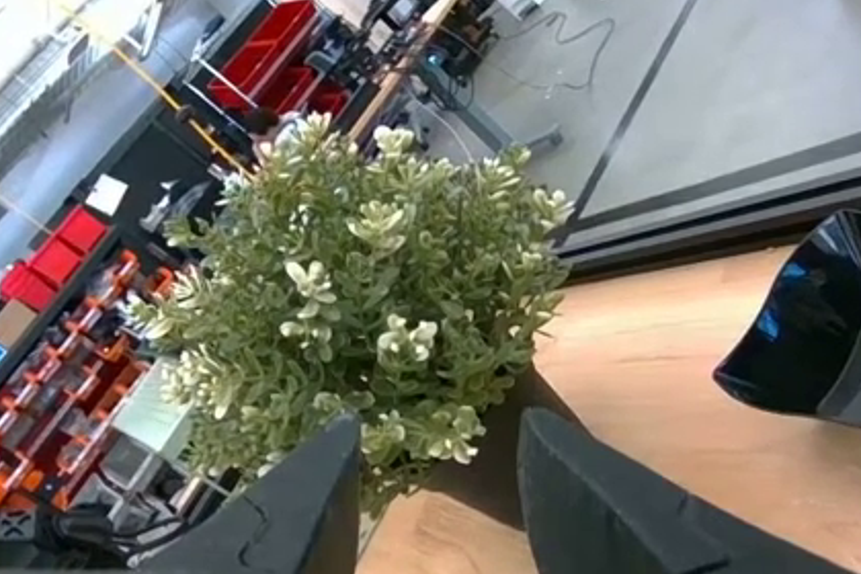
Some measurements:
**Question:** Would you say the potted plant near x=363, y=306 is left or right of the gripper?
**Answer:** left

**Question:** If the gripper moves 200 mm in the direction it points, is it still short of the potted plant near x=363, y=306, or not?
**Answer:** no

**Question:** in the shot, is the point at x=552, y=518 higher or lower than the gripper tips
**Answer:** lower

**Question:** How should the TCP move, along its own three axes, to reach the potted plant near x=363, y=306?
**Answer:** left 12 mm / down 26 mm / forward 138 mm

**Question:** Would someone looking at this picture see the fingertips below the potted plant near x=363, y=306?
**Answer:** yes

